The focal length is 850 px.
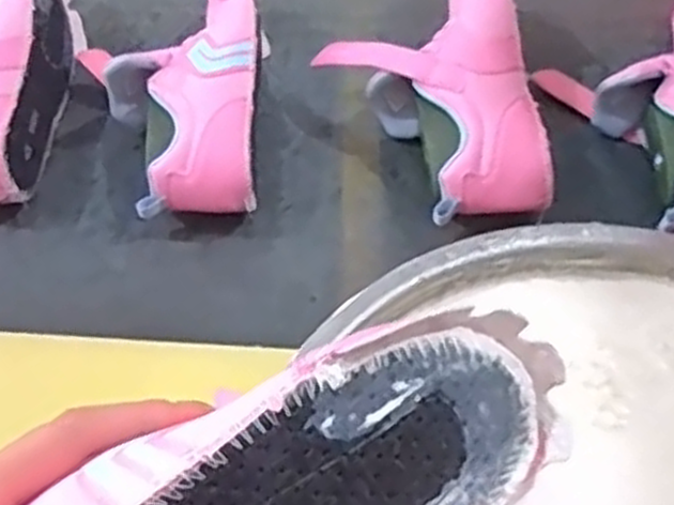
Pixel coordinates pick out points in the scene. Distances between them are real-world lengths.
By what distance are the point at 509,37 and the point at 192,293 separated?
29.6 centimetres

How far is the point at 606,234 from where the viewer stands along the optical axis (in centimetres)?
46.0

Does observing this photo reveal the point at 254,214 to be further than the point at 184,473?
Yes

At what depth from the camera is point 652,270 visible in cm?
46.1

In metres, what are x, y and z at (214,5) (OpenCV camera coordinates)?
(-0.098, -0.196, 0.666)

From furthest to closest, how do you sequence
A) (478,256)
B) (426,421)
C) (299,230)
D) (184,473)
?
(299,230)
(478,256)
(426,421)
(184,473)

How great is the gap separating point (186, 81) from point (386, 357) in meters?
0.400

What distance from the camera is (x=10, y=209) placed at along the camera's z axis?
24.41 inches

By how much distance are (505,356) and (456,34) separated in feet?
1.338

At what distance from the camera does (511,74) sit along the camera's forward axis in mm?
619

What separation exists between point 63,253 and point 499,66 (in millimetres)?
341

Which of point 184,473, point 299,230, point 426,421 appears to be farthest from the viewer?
point 299,230

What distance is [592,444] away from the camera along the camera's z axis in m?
0.412

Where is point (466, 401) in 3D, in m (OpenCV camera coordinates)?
(0.039, 0.046, 0.272)

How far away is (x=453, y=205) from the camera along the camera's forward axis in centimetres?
59.5

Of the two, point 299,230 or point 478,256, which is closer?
point 478,256

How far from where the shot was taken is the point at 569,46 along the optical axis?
726mm

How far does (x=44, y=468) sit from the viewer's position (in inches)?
10.68

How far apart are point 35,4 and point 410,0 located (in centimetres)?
32.6

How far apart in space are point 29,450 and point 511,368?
0.526ft

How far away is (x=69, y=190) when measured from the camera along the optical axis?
2.063 ft

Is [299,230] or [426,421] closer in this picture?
[426,421]

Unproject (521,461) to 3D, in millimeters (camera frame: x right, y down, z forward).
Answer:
(59, 68, 286)
